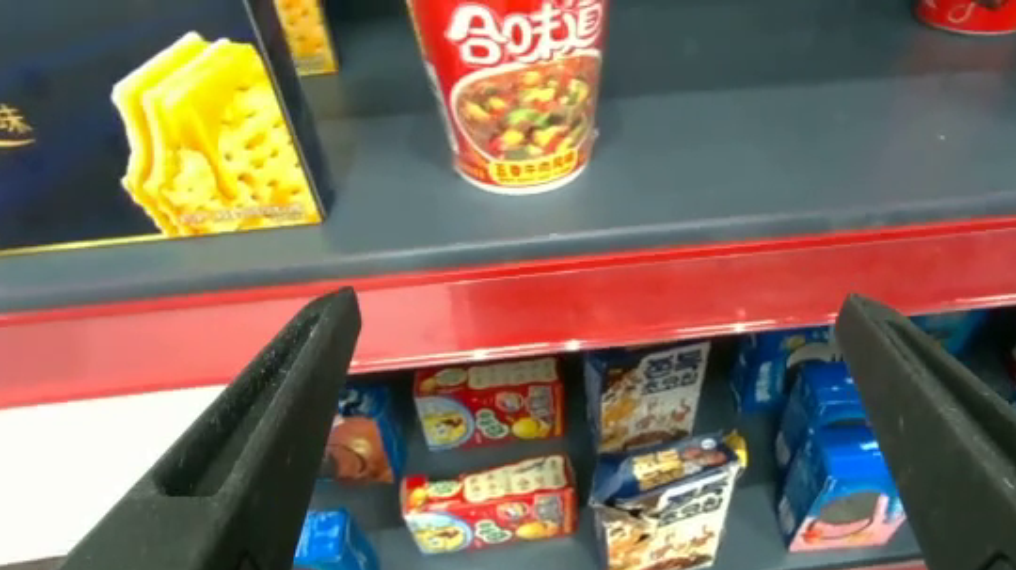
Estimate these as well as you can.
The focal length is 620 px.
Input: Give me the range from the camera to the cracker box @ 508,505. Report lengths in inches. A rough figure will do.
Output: Roughly 21in from the viewpoint.
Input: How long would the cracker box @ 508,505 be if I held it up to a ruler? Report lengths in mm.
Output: I make the cracker box @ 508,505 about 149mm.
